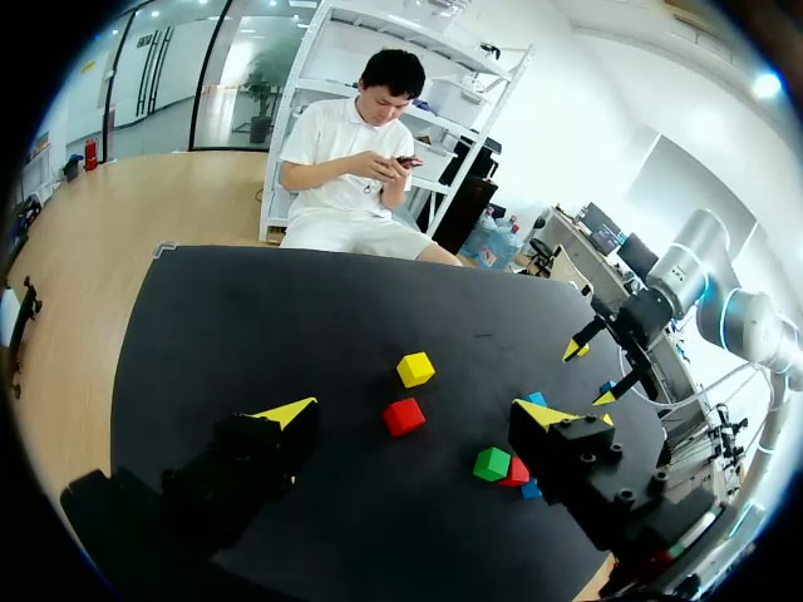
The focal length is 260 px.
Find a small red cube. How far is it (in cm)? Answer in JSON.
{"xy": [403, 417], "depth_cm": 25.5}
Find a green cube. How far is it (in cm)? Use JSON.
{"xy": [492, 464], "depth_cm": 25.0}
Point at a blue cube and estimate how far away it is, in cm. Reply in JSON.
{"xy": [531, 492], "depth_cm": 24.7}
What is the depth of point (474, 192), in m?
1.741
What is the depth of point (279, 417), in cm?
7.8
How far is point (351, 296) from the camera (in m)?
0.380
